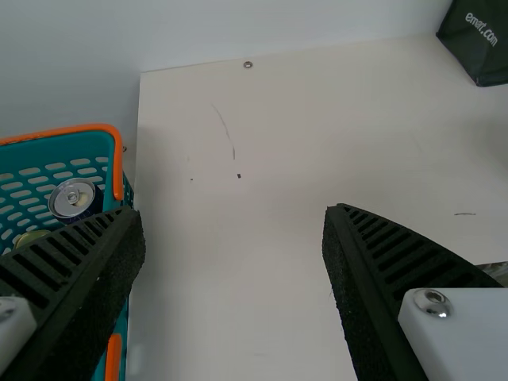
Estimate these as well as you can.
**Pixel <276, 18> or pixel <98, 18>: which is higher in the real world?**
Pixel <98, 18>

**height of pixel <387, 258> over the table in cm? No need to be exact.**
Approximately 23 centimetres

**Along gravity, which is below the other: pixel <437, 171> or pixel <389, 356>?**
Pixel <437, 171>

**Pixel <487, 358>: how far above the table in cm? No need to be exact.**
Approximately 25 centimetres

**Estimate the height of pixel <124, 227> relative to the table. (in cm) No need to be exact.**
Approximately 23 centimetres

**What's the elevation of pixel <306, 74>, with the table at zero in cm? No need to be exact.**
Approximately 0 centimetres

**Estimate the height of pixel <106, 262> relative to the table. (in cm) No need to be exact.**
Approximately 24 centimetres

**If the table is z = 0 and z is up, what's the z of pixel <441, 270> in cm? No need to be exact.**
Approximately 24 centimetres

